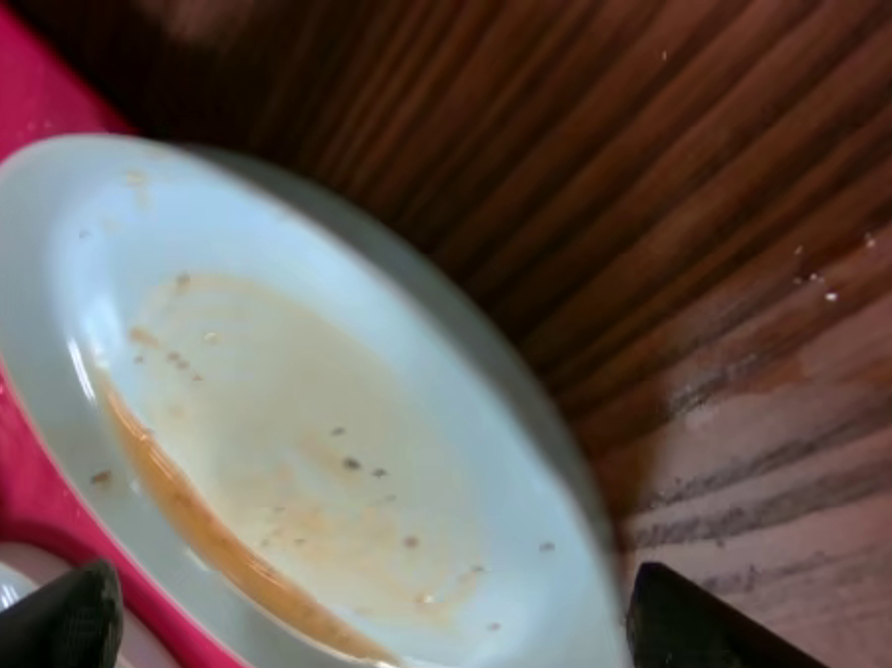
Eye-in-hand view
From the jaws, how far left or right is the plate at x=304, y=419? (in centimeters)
1.6 cm to the left
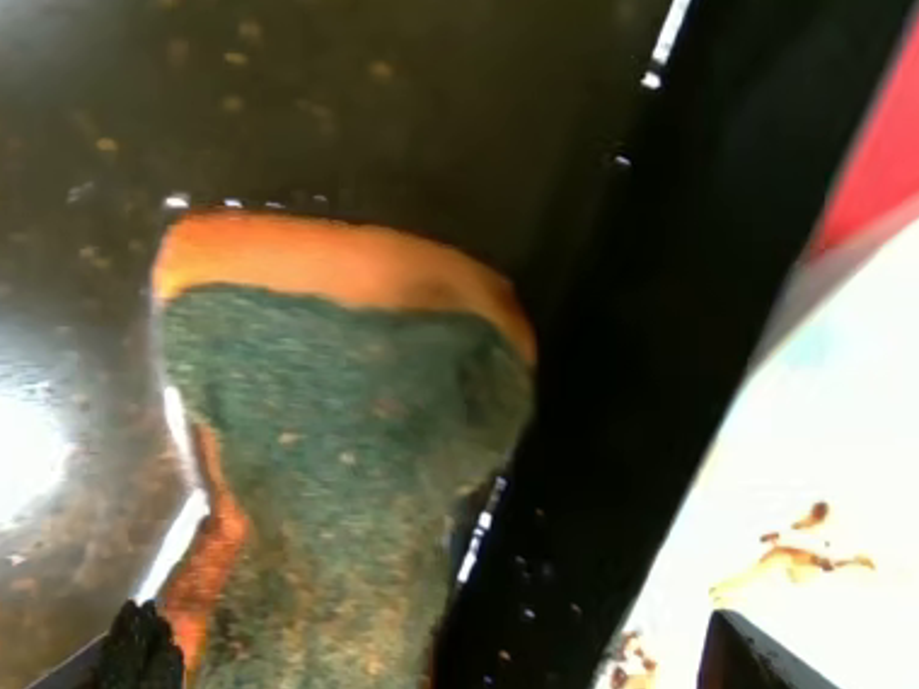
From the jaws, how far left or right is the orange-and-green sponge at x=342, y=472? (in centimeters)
1.1 cm to the left
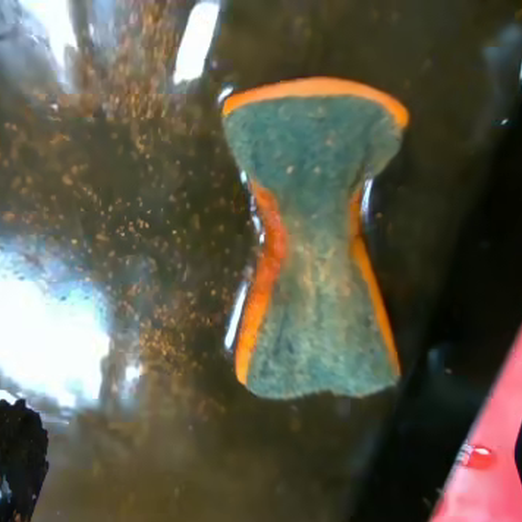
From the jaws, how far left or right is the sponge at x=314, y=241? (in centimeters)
1.1 cm to the right
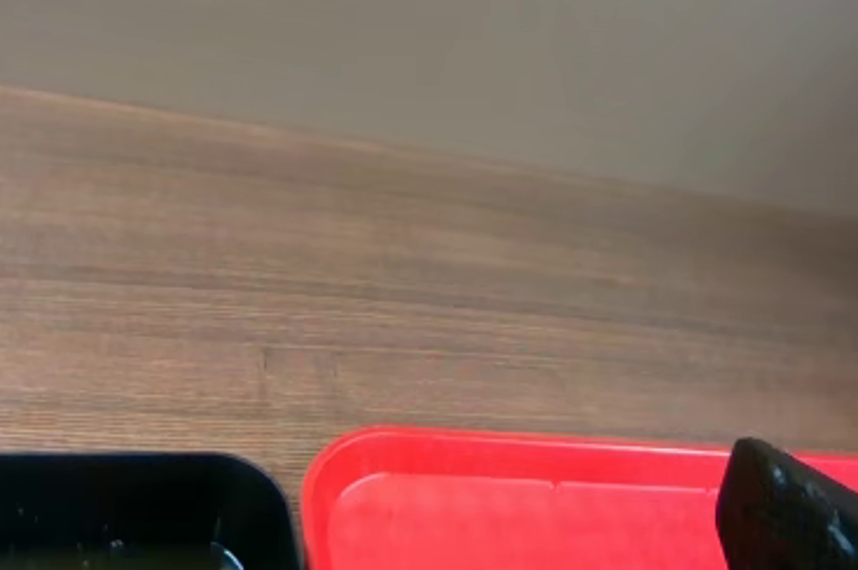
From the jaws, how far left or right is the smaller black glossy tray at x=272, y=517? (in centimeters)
2.3 cm to the left
